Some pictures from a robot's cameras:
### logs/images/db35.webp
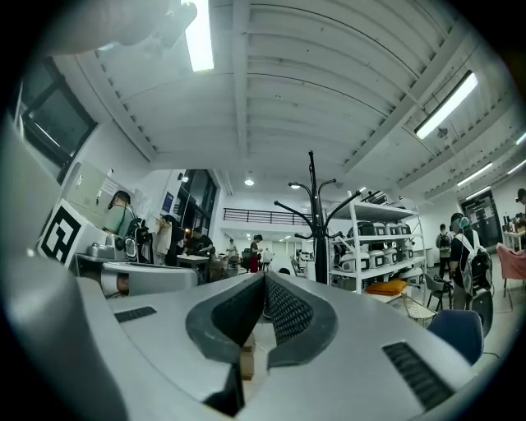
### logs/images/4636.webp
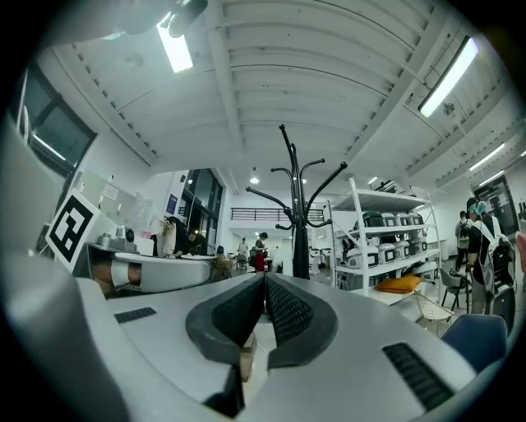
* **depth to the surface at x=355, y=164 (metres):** 2.0
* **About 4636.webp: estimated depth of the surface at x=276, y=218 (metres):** 5.2
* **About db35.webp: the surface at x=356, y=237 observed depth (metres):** 1.2
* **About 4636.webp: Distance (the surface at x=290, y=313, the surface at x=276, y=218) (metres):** 5.2
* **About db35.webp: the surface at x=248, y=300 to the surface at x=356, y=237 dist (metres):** 1.5
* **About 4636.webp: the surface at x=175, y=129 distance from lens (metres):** 1.5
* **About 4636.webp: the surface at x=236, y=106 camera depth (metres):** 1.2
